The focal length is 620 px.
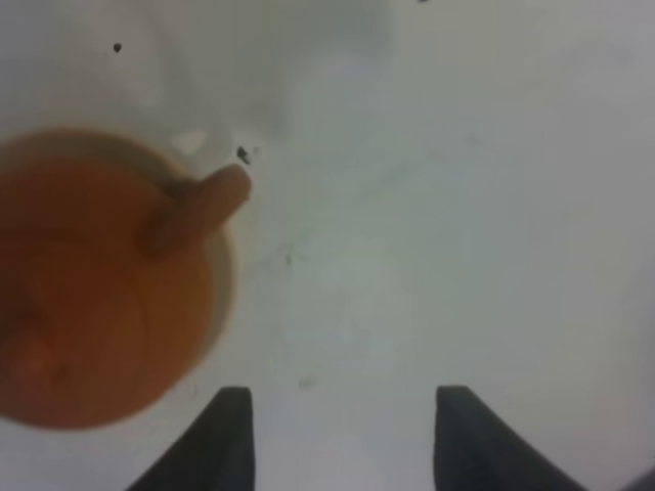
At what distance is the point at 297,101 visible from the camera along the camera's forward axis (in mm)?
262

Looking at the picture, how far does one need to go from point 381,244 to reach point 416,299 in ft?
0.10

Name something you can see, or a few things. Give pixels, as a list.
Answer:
- teapot (91, 308)

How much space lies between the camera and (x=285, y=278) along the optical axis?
0.901 feet

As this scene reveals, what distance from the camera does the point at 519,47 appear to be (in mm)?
273

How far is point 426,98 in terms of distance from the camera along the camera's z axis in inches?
10.64

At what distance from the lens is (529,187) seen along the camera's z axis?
0.28 m

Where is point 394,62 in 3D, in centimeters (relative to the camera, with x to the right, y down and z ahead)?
(2.9, -7.6, 26.5)

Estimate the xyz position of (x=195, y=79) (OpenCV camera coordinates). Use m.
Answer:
(-0.053, -0.066, 0.253)

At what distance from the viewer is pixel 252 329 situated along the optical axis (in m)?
0.28

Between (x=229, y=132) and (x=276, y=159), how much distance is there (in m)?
0.02

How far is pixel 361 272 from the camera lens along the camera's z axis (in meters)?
0.28

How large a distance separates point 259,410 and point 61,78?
0.16 meters

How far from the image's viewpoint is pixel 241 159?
262 mm

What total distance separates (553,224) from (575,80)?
65 mm
